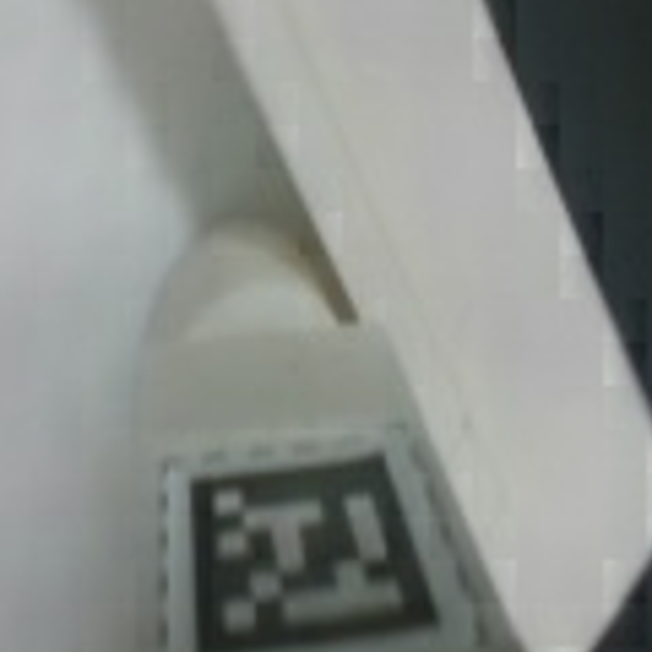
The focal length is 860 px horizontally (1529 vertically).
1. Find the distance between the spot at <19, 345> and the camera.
5in
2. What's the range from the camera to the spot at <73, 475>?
5in
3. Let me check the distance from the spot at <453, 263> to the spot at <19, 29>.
3in
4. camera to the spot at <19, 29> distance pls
5in
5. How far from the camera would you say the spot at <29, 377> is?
5in
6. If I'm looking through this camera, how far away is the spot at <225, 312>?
5in
